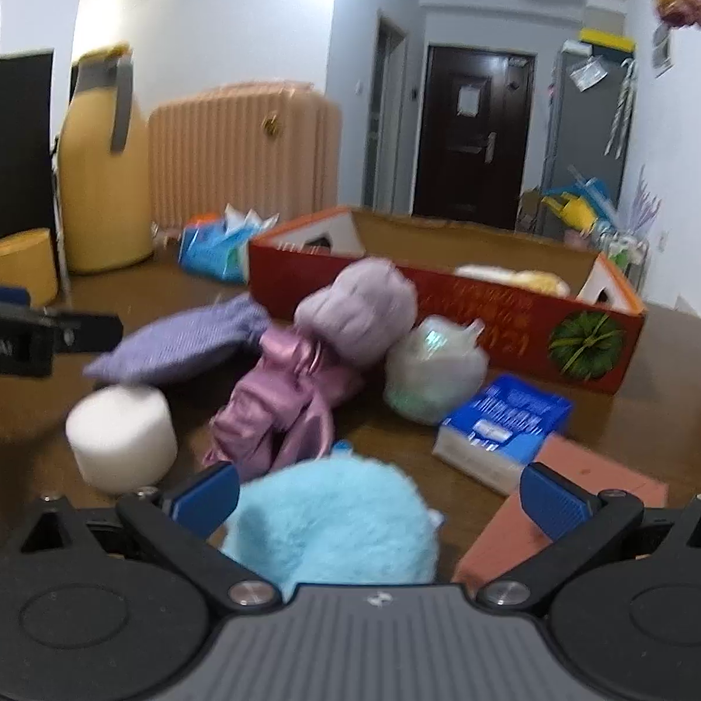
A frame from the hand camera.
A curtain drawn sideways across the camera's view hides the white foam cylinder @ (120,444) sooner than the light blue fluffy ball. Was it drawn from the left or right?
left
Slicing the image top to bottom at a point between the light blue fluffy ball and the purple knit pouch, would the light blue fluffy ball be in the right or left half?
right
Which side of the purple knit pouch would you tap to send it away from the middle of the picture, right or left?
right
Working right-to-left across the frame, which of the lilac fluffy roll and the blue packet @ (503,426) gets handled last, the lilac fluffy roll or the blue packet @ (503,426)?
the lilac fluffy roll
If this photo were printed on thin paper and viewed through the back against a light, would the lilac fluffy roll appear to the right or left of the white foam cylinder @ (120,444)?
left
